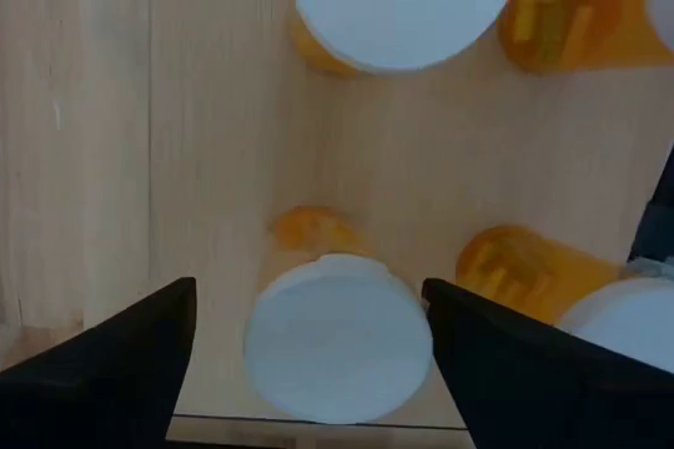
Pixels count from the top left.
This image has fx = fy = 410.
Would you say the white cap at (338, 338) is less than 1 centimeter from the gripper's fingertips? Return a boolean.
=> False
